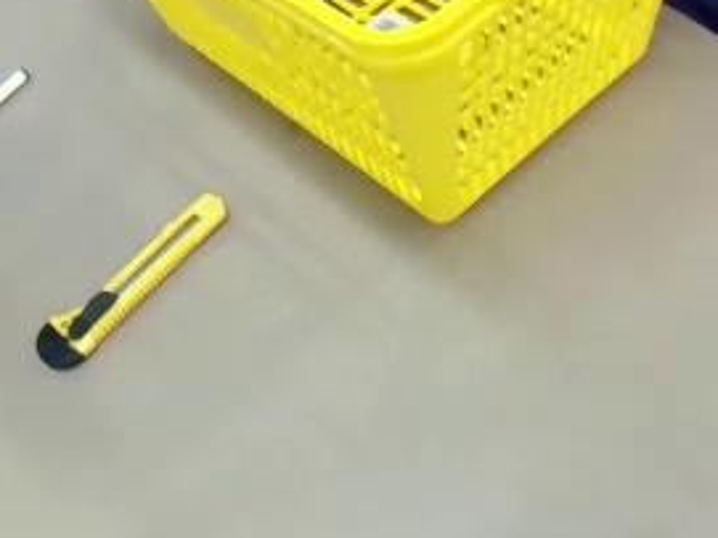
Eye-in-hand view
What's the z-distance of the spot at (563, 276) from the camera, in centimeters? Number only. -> 53.0
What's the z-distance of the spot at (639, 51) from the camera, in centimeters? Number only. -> 56.4
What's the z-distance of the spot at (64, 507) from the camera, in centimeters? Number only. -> 51.0
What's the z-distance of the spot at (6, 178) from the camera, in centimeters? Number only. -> 65.2
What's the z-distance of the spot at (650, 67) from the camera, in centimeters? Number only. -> 59.6
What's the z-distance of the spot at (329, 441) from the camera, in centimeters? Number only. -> 50.4
